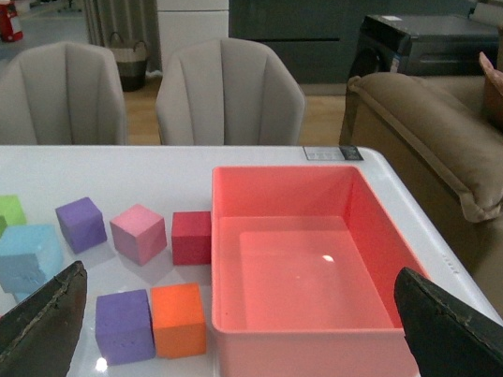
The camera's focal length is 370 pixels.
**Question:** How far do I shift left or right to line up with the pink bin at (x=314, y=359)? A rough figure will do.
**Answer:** 0.10 m right

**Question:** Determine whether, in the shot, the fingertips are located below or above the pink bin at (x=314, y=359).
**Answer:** above

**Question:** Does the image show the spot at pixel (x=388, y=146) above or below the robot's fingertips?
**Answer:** above

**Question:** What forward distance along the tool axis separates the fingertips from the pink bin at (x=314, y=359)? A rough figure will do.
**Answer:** about 0.18 m

